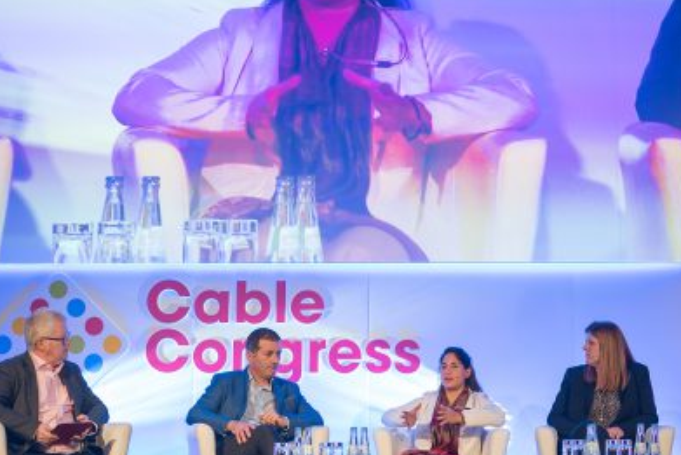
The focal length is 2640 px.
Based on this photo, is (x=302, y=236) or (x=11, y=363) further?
(x=302, y=236)

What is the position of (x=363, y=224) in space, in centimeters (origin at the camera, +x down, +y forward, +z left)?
(-2, 1359, -12)

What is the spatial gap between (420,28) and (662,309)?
1.94 m

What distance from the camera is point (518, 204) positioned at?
44.5ft

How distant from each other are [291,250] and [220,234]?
0.37 m

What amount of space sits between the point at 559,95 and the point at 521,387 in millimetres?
1538

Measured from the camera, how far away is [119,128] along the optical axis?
13.8m

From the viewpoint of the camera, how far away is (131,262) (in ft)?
44.7

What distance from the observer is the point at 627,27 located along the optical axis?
13.8m

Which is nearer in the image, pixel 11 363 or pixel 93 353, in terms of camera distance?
pixel 11 363

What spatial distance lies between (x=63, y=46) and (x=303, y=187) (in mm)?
1501

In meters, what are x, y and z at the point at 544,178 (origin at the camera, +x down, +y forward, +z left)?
(-0.25, 13.62, -1.05)

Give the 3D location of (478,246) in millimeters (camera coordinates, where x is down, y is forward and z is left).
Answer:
(98, 13500, -703)

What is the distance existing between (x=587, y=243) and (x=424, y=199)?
34.2 inches

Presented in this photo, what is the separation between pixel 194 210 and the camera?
13.6 m

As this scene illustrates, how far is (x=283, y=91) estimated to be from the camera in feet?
45.3

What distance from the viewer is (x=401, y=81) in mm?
13799

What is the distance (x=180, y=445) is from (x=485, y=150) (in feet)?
7.17

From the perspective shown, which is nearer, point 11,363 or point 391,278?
point 11,363

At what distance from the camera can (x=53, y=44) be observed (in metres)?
14.0

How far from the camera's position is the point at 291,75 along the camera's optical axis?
1385 cm
